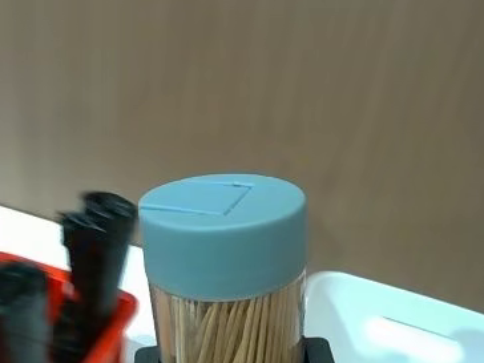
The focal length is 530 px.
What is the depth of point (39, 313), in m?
0.29
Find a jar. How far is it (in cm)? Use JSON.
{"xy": [225, 234], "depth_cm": 11.8}
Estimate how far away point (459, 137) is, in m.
0.46
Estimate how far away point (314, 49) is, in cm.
46.4
